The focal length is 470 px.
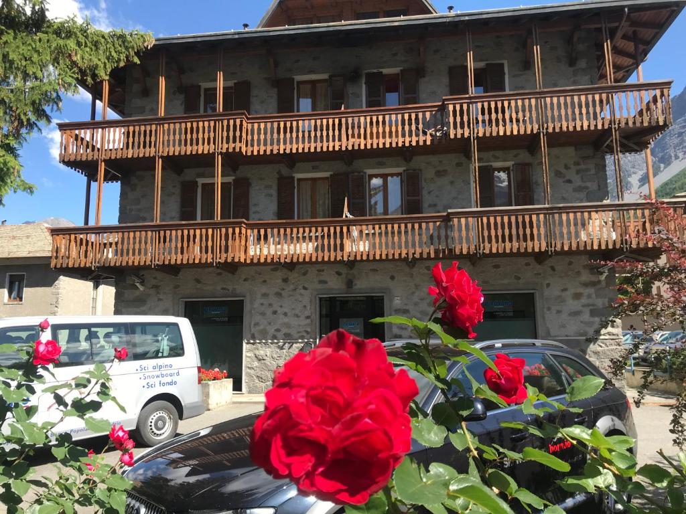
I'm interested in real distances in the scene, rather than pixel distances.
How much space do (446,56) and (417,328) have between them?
552 inches

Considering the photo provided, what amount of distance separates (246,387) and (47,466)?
643 cm

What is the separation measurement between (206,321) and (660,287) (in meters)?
11.8

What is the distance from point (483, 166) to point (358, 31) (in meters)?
5.12

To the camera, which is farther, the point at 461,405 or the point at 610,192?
the point at 610,192

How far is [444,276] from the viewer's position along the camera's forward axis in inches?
62.3

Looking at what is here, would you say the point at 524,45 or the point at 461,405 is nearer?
the point at 461,405

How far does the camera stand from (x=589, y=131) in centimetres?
1171

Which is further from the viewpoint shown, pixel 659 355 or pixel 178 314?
pixel 178 314

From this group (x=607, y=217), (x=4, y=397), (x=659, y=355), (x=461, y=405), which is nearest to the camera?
(x=461, y=405)

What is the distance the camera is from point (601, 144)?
12.2m

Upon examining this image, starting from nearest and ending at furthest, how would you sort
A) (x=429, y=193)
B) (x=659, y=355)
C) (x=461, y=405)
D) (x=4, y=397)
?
(x=461, y=405)
(x=4, y=397)
(x=659, y=355)
(x=429, y=193)

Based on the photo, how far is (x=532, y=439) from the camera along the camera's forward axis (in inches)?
133

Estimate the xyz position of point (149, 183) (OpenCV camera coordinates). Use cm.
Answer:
(-581, -221, 1409)

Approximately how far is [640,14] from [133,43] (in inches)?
540

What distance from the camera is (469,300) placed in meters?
1.46

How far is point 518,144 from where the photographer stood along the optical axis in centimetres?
1260

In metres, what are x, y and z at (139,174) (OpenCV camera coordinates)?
(-6.16, -2.50, 14.14)

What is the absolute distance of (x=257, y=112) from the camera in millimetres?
14234

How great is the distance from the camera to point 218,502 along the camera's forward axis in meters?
2.46

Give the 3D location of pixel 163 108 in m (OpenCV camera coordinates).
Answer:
(-5.16, -4.28, 13.50)

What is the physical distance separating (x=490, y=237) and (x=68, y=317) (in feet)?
29.5

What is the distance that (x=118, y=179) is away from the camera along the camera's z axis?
1431cm
